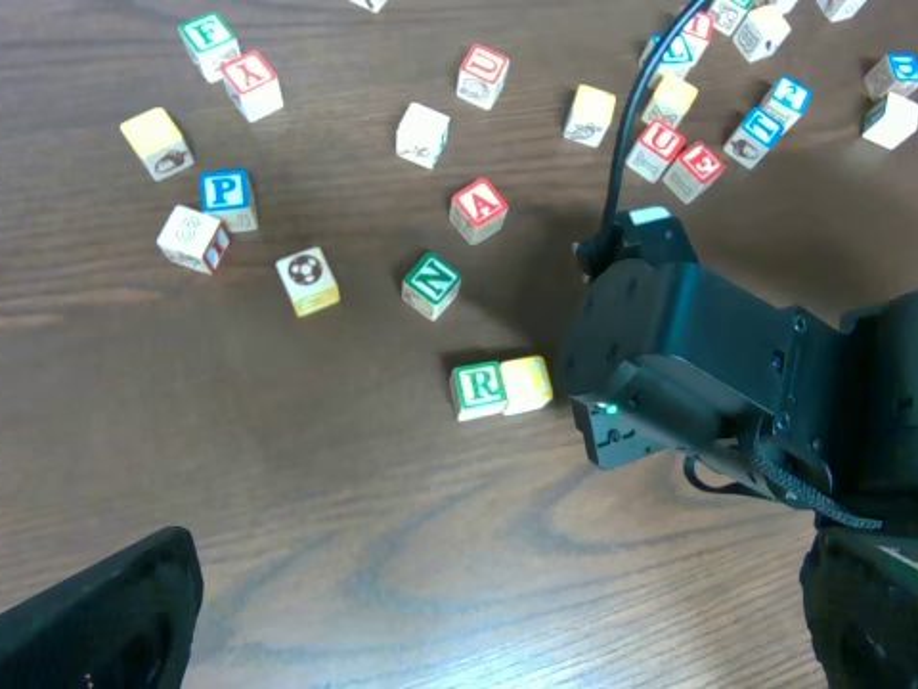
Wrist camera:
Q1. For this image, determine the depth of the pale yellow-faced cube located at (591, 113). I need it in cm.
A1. 47.3 centimetres

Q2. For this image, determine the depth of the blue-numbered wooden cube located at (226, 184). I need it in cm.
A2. 40.4 centimetres

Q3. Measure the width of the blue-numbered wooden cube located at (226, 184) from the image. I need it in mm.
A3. 32 millimetres

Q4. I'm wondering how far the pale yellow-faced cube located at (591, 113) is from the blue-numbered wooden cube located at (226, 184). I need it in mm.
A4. 268 millimetres

